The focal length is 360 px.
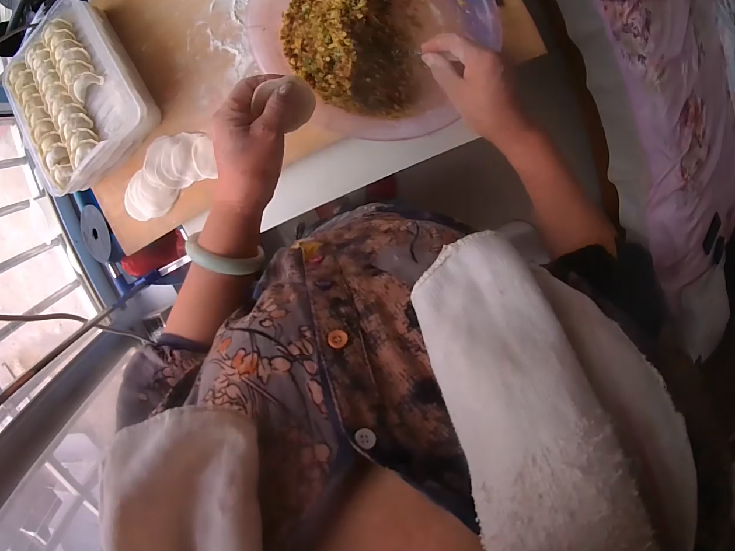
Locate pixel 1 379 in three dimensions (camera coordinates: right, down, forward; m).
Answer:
(-2.702, 0.897, 1.546)

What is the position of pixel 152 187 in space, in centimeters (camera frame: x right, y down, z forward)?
(-31.5, -12.8, 44.9)

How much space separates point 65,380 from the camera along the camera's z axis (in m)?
0.428

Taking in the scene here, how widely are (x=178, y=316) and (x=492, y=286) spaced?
0.271m

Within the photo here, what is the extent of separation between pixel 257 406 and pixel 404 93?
402 millimetres

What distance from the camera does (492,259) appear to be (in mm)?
172

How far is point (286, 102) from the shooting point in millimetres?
286

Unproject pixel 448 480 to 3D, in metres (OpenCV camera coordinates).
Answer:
(0.040, 0.094, 0.143)

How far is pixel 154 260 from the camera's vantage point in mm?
566

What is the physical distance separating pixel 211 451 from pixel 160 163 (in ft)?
1.423

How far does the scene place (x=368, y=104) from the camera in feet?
1.295

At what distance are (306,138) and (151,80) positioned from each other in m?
0.263

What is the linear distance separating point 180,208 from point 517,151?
45.6 centimetres

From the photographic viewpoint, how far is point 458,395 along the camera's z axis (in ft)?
0.479

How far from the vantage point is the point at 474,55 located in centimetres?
26.3

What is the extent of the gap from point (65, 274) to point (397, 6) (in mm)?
2094

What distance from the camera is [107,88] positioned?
347mm

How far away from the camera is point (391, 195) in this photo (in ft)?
3.974
